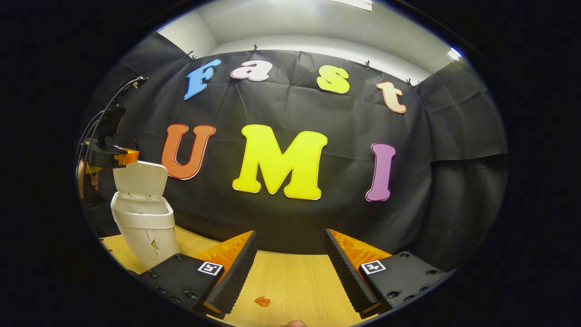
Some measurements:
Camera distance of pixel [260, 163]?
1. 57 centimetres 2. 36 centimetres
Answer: 1
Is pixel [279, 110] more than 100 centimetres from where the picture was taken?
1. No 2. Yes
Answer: 1
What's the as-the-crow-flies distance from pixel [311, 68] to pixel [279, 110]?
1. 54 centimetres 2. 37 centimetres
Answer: 2
